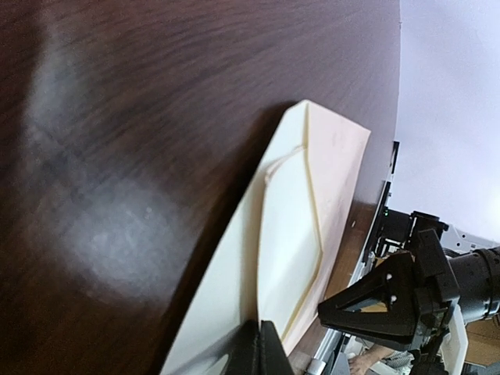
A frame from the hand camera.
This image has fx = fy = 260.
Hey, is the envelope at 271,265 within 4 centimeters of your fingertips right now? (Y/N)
Y
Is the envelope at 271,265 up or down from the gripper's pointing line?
up
